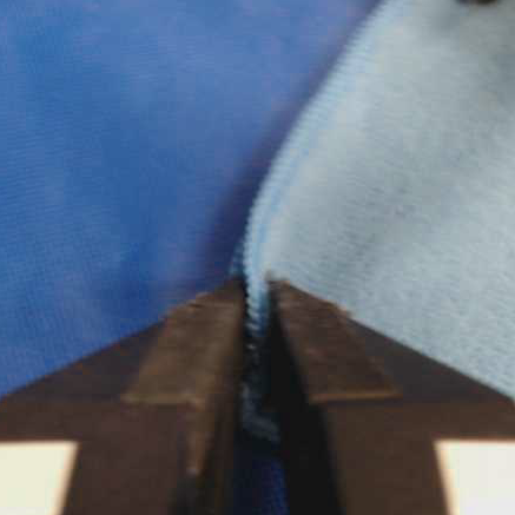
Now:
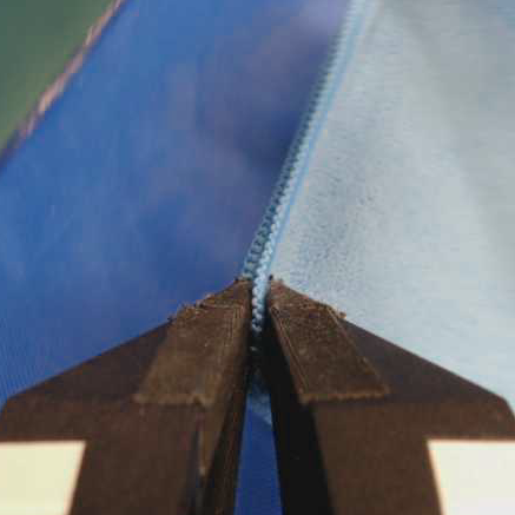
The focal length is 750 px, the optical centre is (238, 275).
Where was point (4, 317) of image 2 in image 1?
out of view
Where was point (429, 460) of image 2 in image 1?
on the gripper
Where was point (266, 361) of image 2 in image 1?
on the gripper
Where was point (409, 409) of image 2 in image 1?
on the gripper
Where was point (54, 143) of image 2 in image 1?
out of view
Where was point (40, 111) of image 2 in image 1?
out of view
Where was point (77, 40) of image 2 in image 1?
out of view
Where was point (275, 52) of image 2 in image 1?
out of view
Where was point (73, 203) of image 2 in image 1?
out of view
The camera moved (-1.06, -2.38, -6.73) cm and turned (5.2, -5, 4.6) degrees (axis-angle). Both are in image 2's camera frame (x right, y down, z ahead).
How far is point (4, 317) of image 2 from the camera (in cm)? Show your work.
Same point in image 1: out of view, so can't triangulate
Depth ≈ 25.2 cm
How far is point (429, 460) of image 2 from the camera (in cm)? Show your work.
Same point in image 1: it moves with the camera, so can't triangulate
Depth ≈ 8.0 cm
